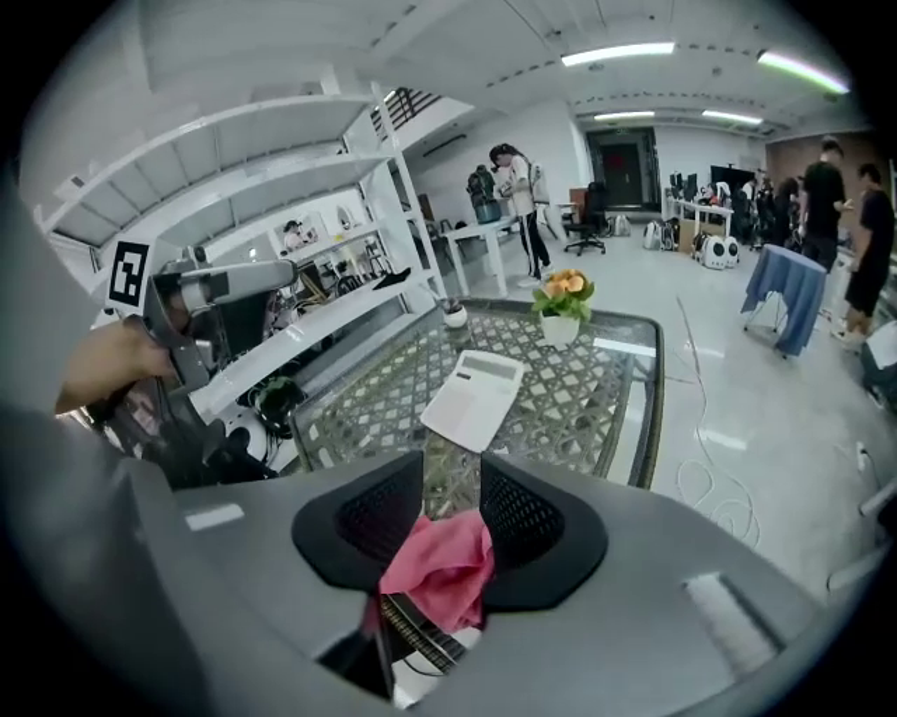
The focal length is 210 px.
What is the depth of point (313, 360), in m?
1.572
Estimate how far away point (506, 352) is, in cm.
43.7
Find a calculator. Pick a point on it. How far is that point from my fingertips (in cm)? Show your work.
Where the fingertips would meet: at (438, 451), depth ≈ 10.7 cm
Calculator: at (474, 395), depth ≈ 32.5 cm
Forward = object depth - fingertip depth = 32.5 - 10.7 = 21.8 cm
Right of the fingertips ≈ 4.3 cm
Down from the fingertips ≈ 1.5 cm
Straight-line distance = sqrt(forward^2 + right^2 + down^2) = sqrt(21.8^2 + 4.3^2 + 1.5^2) = 22.3 cm
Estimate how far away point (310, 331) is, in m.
1.059
